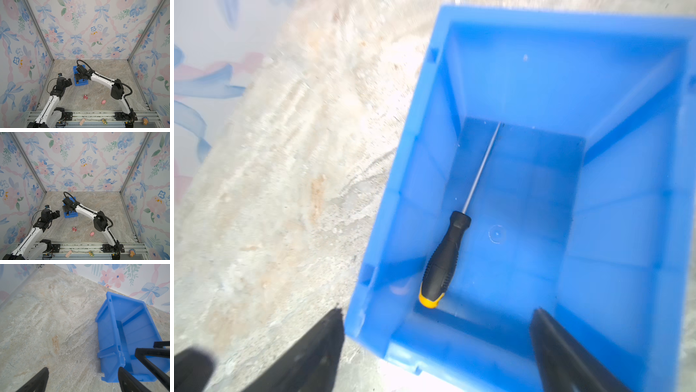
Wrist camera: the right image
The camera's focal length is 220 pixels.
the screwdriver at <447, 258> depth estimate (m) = 0.210
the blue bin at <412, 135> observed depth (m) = 0.139
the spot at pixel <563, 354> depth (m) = 0.071
